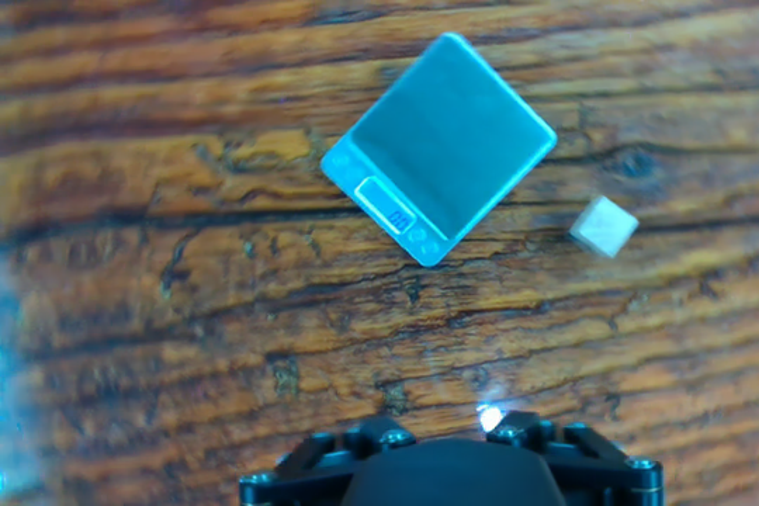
Find the true width of the scale at (447, 141).
12.8 cm
How far from the camera would you say the scale at (447, 141) is?
42.7 cm
